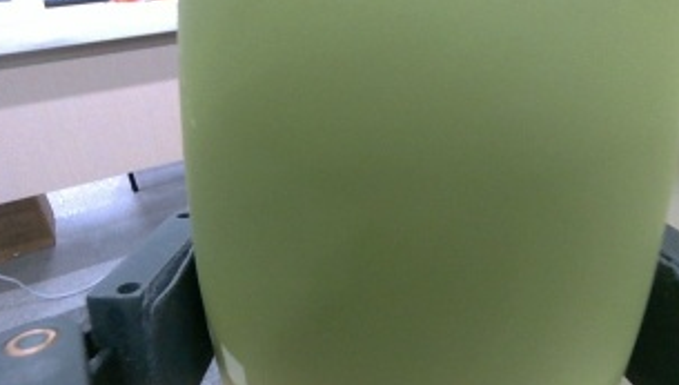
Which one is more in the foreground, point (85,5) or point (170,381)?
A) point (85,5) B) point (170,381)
B
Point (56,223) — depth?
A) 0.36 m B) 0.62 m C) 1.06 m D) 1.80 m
D
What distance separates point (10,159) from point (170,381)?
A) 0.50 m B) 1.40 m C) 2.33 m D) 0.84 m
B
